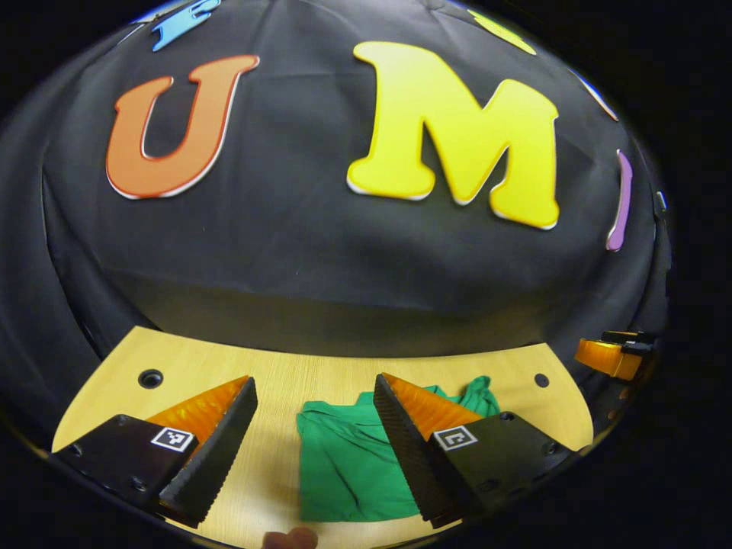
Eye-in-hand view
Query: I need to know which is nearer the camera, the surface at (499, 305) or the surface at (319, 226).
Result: The surface at (319, 226)
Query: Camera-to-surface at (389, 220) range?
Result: Roughly 11.4 inches
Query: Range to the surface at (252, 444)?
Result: Roughly 9.1 inches
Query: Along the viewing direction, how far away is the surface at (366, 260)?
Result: Roughly 12.3 inches
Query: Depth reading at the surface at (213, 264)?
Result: Roughly 11.6 inches
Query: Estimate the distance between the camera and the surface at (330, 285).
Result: Roughly 12.9 inches
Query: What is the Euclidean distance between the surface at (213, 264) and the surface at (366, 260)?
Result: Roughly 8.5 inches
